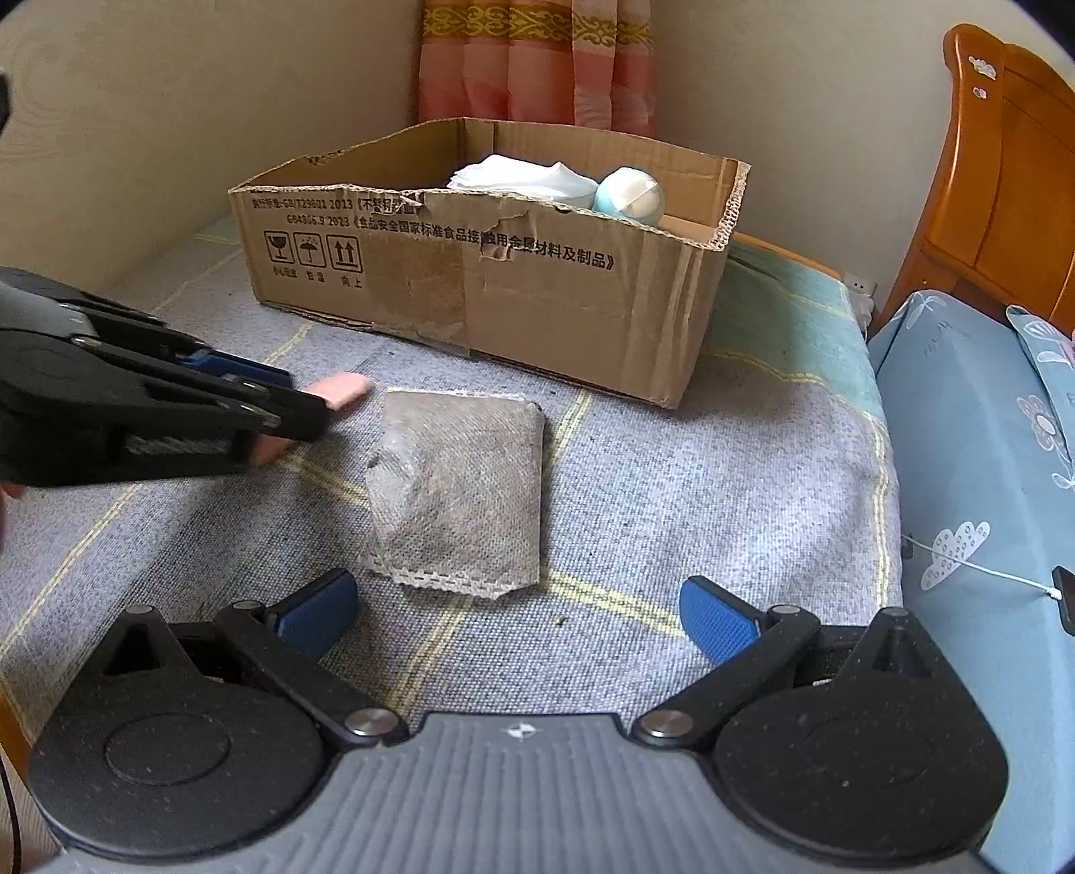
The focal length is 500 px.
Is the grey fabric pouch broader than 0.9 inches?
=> yes
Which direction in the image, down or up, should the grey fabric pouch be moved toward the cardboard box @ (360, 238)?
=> up
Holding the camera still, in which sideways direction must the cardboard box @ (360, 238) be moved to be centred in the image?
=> right
